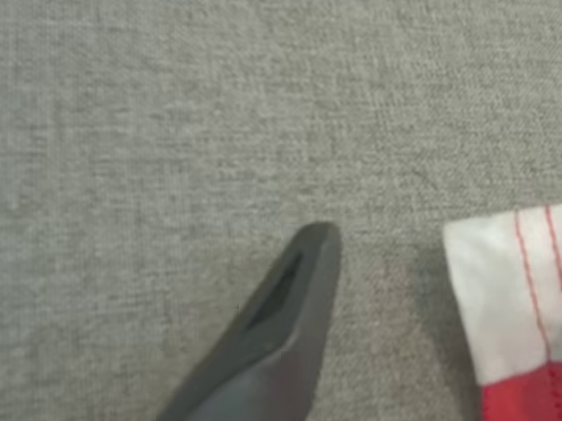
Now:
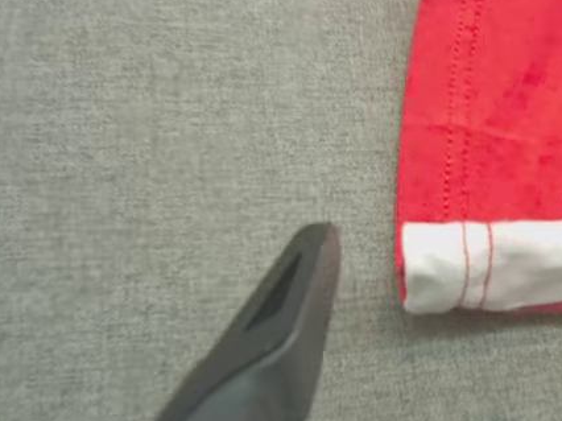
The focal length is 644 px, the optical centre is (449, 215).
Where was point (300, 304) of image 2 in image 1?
on the gripper
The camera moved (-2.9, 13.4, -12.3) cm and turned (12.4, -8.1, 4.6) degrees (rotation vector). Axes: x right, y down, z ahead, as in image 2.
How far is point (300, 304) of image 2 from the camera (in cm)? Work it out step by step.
Same point in image 1: it moves with the camera, so can't triangulate
Depth by eye ≈ 8.3 cm
